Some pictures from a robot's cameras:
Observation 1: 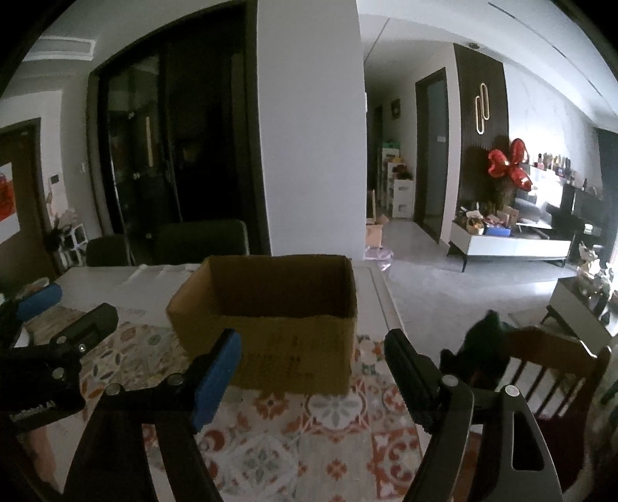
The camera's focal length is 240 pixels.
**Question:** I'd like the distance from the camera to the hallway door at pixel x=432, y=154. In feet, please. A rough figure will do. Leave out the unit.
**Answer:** 8

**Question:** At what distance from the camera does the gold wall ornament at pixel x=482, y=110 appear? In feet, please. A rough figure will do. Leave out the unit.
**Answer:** 5

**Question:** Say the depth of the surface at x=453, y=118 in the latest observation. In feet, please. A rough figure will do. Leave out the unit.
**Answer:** 6

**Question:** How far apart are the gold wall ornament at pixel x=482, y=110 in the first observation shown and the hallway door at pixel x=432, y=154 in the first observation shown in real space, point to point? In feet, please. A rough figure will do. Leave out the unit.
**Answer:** 4

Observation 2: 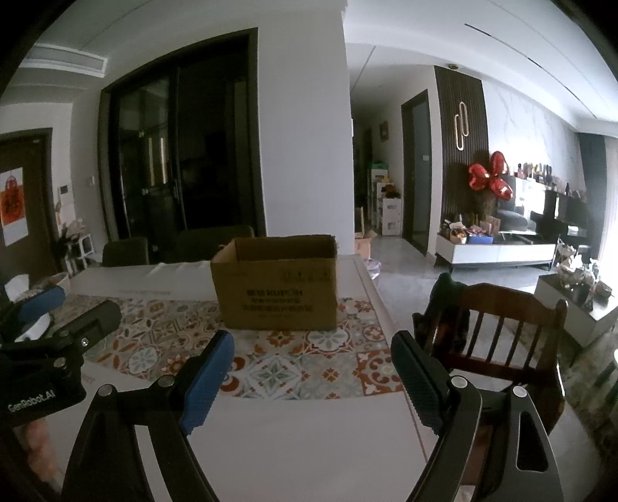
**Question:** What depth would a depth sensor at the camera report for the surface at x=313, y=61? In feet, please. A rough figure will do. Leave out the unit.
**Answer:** 4

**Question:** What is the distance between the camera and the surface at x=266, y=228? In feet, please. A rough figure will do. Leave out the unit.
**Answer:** 5

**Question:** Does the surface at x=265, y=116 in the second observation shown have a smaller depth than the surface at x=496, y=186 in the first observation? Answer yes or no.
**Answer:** Yes

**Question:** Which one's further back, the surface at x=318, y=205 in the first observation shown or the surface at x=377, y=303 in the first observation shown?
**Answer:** surface at x=318, y=205 in the first observation shown

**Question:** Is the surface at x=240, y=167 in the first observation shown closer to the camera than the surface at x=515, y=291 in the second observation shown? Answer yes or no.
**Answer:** No

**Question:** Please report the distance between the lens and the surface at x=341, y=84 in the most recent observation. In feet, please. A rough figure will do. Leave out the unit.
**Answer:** 4

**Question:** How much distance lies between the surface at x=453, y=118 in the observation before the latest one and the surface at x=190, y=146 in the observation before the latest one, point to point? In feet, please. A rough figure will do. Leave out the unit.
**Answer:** 8

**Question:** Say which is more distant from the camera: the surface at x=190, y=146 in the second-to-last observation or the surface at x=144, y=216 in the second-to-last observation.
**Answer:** surface at x=144, y=216 in the second-to-last observation

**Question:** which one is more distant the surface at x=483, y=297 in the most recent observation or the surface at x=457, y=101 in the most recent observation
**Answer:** surface at x=457, y=101 in the most recent observation

